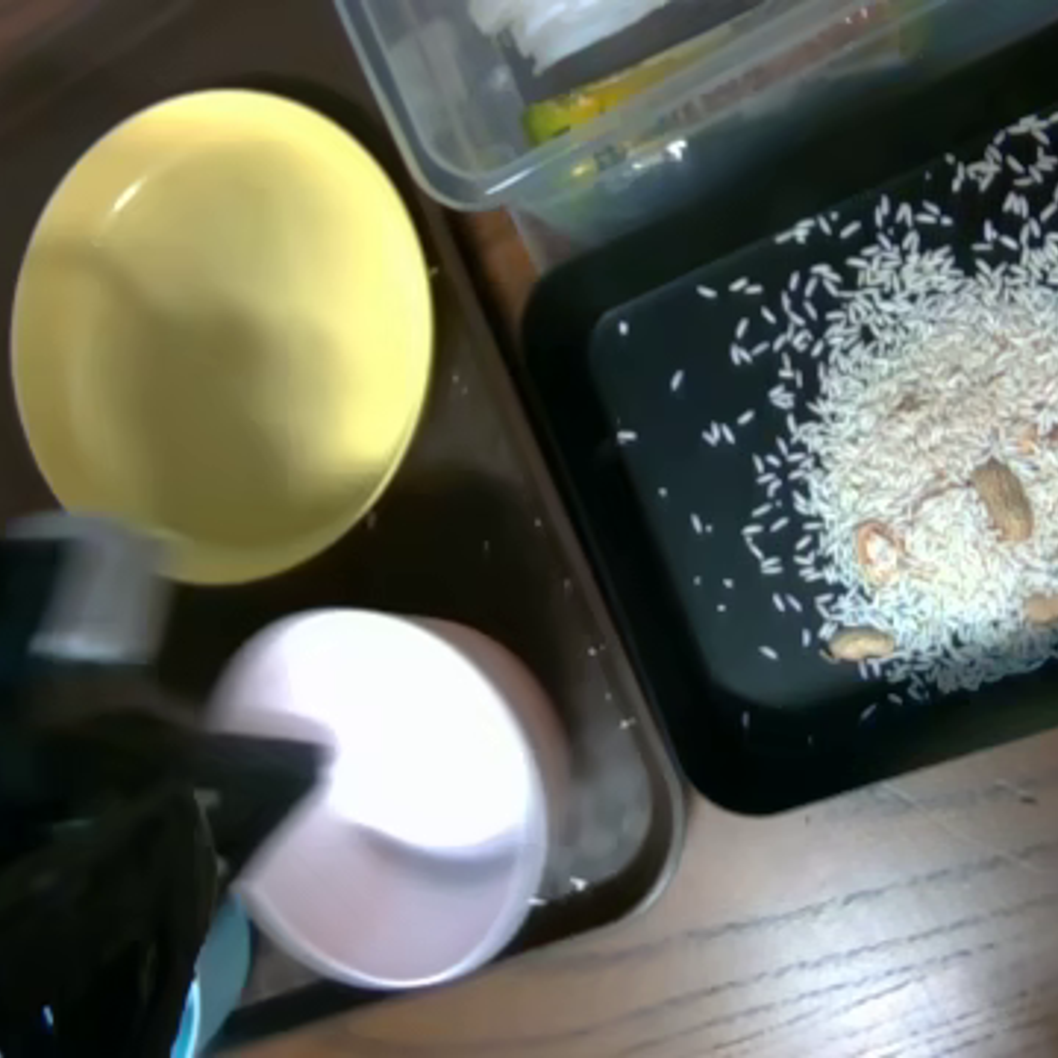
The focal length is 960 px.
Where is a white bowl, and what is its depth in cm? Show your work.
Pixel: (392, 877)
Opposite edges: (389, 615), (389, 985)
Size in pixels = 985 - 615 = 370 px
Physical size: about 12.0 cm
Distance = focal length * physical size / size in pixels = 960 * 12.0 / 370 = 31.1 cm
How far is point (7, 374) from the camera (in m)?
0.404
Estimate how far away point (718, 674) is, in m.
0.336
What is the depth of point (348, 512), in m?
0.356
